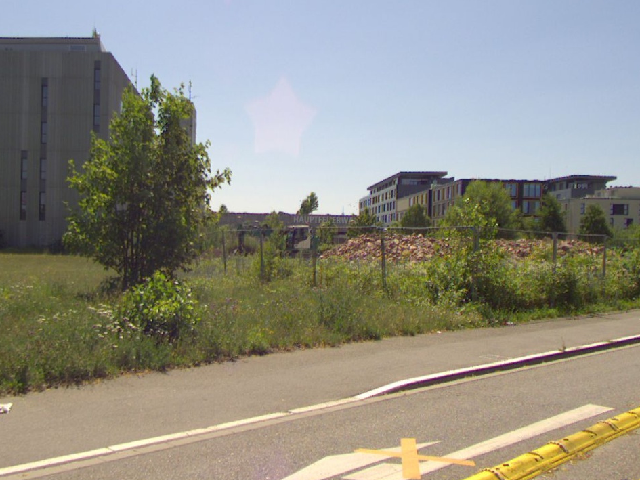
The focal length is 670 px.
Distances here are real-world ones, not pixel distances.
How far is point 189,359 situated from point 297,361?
4.70 feet

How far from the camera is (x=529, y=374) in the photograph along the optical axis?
8.95 meters

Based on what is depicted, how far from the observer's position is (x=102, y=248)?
47.9 feet

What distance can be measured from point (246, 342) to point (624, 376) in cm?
485

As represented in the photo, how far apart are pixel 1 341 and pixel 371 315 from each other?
647cm

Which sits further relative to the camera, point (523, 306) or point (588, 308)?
point (588, 308)

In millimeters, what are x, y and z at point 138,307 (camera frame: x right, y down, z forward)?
(-2516, 900, 9053)

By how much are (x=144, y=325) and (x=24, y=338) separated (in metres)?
1.49

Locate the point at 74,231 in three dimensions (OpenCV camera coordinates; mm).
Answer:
(-5934, -199, 15614)

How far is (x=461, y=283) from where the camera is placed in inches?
597

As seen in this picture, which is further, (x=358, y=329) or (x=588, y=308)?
(x=588, y=308)

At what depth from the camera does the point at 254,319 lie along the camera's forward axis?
10.9 metres

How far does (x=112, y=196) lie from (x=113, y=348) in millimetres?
9233

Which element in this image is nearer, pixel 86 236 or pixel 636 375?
pixel 636 375

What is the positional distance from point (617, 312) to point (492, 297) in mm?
4387

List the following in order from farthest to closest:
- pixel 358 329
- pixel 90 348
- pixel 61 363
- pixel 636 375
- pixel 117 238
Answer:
pixel 117 238, pixel 358 329, pixel 636 375, pixel 90 348, pixel 61 363

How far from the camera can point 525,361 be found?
983cm

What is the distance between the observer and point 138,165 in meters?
16.0

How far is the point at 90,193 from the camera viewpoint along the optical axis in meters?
16.3

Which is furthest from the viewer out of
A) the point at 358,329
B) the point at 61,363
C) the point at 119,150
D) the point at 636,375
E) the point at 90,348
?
the point at 119,150

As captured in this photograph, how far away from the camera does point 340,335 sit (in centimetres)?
1040

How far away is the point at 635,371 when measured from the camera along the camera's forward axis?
957cm

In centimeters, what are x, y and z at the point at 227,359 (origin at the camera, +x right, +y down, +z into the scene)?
(-120, 149, 855)
